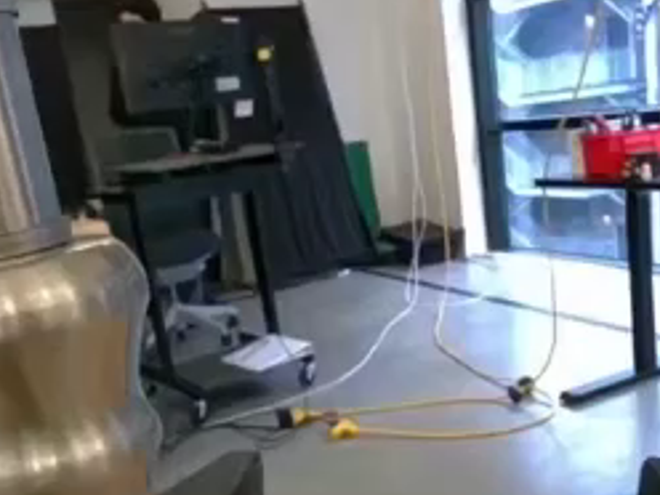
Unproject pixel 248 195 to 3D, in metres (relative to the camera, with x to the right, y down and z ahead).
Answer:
(-0.317, -0.198, 3.465)

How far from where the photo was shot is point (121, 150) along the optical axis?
3409 mm

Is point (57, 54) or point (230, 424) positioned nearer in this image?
point (230, 424)

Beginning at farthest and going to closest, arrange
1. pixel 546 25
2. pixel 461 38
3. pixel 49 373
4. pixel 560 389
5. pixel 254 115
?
1. pixel 461 38
2. pixel 546 25
3. pixel 254 115
4. pixel 560 389
5. pixel 49 373

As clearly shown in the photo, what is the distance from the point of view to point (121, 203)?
334.6 centimetres

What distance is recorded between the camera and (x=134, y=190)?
3260 millimetres

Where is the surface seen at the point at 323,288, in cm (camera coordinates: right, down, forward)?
(-3.6, 25.2, 513.4)

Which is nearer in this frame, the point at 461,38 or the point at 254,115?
the point at 254,115

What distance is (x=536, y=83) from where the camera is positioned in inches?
193.87

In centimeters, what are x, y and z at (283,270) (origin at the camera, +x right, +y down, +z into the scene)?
(-27.6, 14.4, 522.6)

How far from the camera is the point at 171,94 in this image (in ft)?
10.642

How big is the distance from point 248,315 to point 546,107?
2.063 meters

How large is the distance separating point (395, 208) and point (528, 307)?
5.030 feet

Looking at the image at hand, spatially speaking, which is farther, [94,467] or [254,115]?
[254,115]

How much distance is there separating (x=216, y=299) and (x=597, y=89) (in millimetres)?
2248

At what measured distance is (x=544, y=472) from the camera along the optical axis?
242.2cm

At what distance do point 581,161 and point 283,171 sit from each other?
1140 millimetres

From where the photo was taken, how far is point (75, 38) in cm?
519.8

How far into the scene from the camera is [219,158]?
3297 mm

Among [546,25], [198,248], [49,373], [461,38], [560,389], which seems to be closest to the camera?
[49,373]

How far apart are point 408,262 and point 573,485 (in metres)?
3.116

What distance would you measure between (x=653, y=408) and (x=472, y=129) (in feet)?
9.165

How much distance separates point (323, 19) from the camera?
527.2 cm
